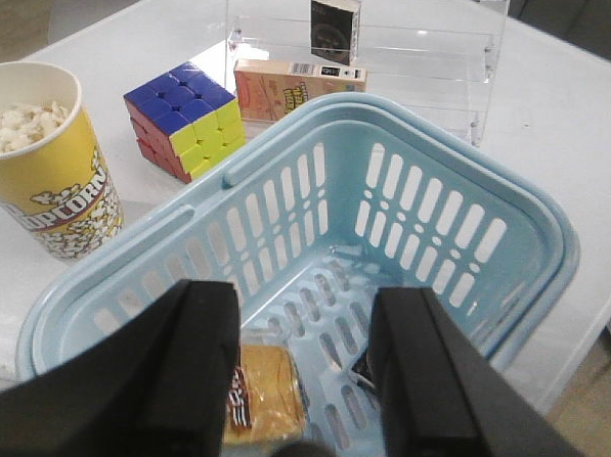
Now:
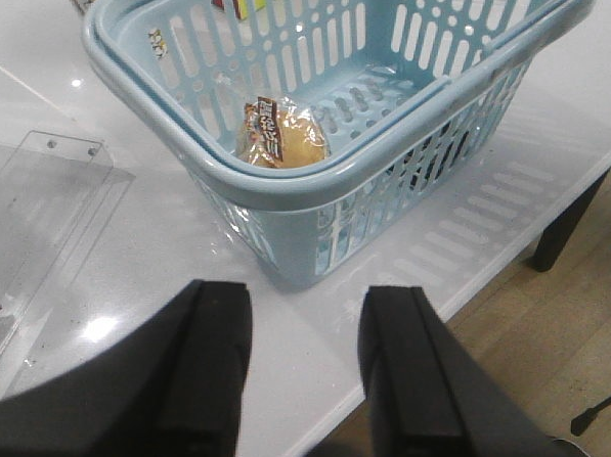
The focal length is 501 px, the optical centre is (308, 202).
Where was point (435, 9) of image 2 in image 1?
[400, 214]
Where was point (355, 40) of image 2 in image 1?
[318, 229]
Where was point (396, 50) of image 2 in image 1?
[360, 234]
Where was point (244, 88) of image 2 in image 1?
hidden
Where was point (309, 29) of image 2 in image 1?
[271, 239]
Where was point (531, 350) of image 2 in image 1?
hidden
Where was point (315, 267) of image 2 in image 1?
out of view
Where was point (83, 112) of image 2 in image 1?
[21, 320]
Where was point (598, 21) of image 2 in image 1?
[554, 179]
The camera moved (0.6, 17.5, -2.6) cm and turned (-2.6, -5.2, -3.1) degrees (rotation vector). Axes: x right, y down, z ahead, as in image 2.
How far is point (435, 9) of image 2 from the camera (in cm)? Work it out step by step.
Match in image 1: (400, 214)
Lens distortion: small
With the camera's turn undone = (400, 214) rotated by (2.6, 5.2, 3.1) degrees = (448, 198)
Shift in y = 198 - 9 = 189 px
Pixels from centre = 198 - 202 = -4 px
Depth = (focal length · move down - pixels from centre · move ahead) / shift = (501 · 17.5 - (-4) · (-2.6)) / 189 = (8767.5 - 10.4) / 189 = 8757.1 / 189 = 46.3 cm
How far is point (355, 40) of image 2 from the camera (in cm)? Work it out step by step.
Match in image 1: (318, 229)
Lens distortion: small
With the camera's turn undone = (318, 229) rotated by (2.6, 5.2, 3.1) degrees = (363, 208)
Shift in y = 208 - 40 = 168 px
Pixels from centre = 208 - 202 = 6 px
Depth = (focal length · move down - pixels from centre · move ahead) / shift = (501 · 17.5 - 6 · (-2.6)) / 168 = (8767.5 - (-15.6)) / 168 = 8783.1 / 168 = 52.3 cm
